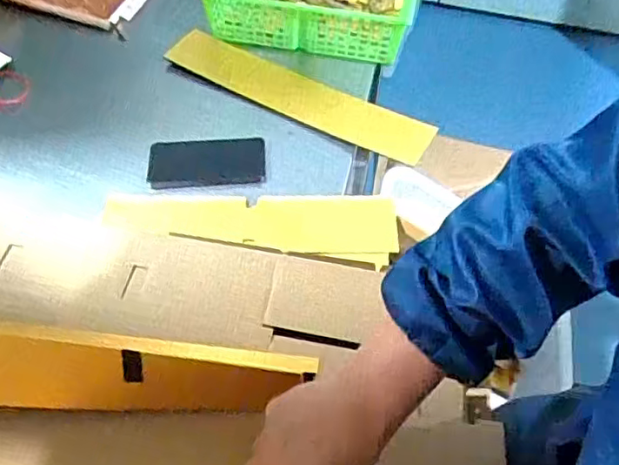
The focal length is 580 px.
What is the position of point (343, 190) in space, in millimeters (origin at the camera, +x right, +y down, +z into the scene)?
(49, -62, 832)

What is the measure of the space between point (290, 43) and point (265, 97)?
0.110m

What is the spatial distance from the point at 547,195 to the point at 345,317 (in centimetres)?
27.0

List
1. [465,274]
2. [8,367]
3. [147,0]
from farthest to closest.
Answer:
1. [147,0]
2. [8,367]
3. [465,274]

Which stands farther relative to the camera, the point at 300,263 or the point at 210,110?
the point at 210,110

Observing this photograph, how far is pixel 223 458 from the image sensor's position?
0.514m

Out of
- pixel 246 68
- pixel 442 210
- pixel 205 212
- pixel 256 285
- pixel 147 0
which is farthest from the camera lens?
pixel 442 210

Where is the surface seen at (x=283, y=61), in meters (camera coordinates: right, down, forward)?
(-0.042, -0.278, 0.914)

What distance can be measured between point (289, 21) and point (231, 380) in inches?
22.66

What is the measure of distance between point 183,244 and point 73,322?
133 millimetres

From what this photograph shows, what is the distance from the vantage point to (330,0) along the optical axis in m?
0.968

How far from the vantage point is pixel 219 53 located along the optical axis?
85.7 centimetres

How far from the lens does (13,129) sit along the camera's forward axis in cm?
81.7

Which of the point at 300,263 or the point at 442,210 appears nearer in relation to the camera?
the point at 300,263

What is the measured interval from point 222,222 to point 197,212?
0.118 ft

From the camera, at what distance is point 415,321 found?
405 mm

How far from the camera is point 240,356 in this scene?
487 mm

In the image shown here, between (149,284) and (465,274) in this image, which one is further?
(149,284)

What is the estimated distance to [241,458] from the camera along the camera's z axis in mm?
512

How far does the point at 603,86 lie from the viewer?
6.480 feet

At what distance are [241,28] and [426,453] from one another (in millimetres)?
660

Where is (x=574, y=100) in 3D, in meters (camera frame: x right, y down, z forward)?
(0.938, -0.470, 2.034)

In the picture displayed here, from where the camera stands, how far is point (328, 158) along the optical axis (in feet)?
2.661
